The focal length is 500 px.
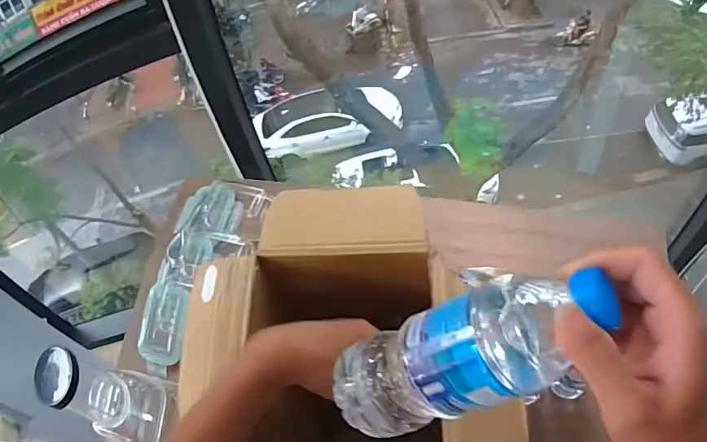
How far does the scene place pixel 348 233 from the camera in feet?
1.52

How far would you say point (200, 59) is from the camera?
854 mm

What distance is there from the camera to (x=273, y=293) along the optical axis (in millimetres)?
486

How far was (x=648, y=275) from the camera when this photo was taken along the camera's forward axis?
0.20 metres

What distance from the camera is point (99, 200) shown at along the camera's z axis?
8169 mm

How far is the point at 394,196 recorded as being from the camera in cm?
47.5

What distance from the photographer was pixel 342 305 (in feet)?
1.73
